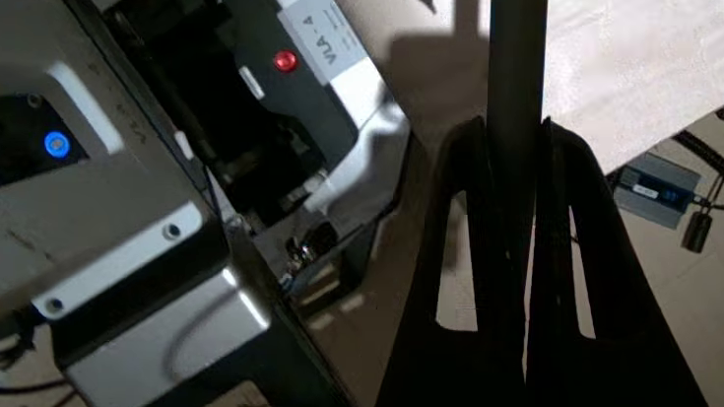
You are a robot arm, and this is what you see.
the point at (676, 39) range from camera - 10.2 in
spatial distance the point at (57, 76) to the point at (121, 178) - 3.0 in
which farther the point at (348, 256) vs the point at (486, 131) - The point at (348, 256)
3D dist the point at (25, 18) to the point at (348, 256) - 20.9 in
